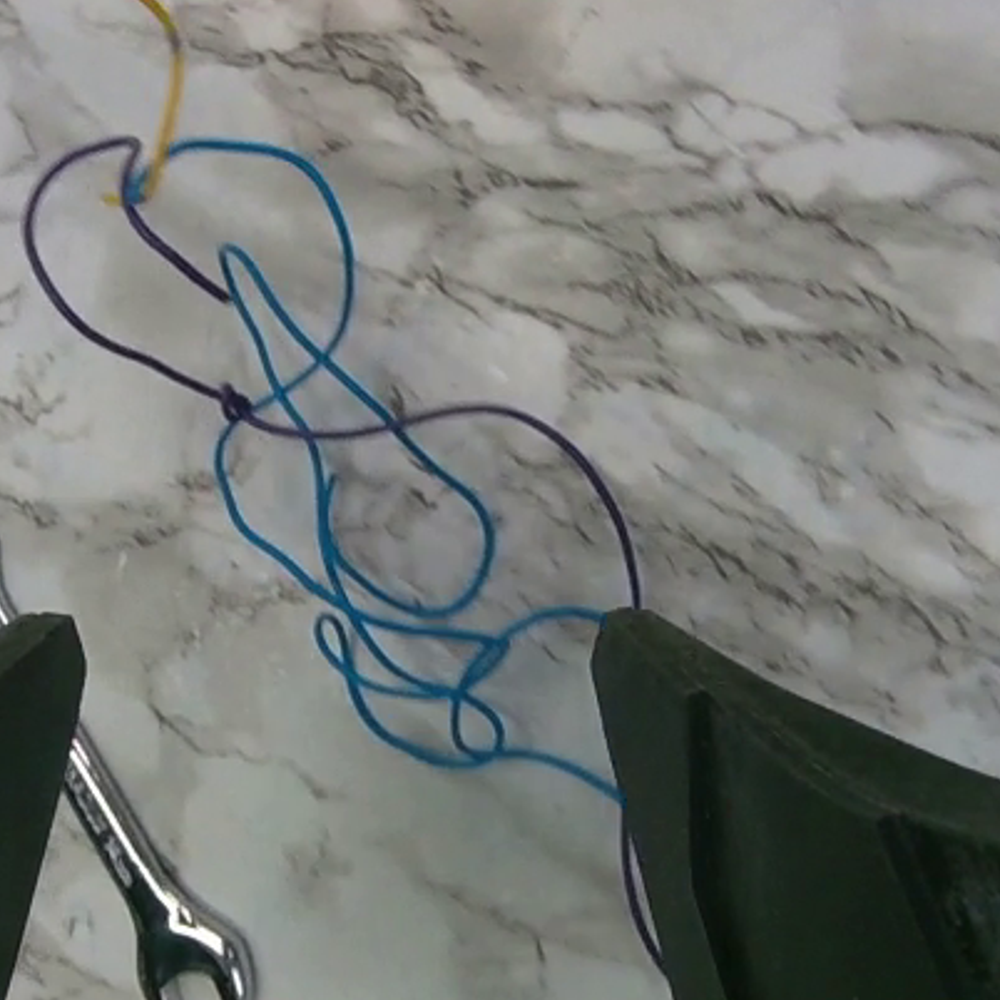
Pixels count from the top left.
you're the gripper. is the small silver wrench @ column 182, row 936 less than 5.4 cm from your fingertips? No
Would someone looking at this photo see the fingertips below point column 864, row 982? No
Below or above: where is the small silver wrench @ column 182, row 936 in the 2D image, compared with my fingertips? Below
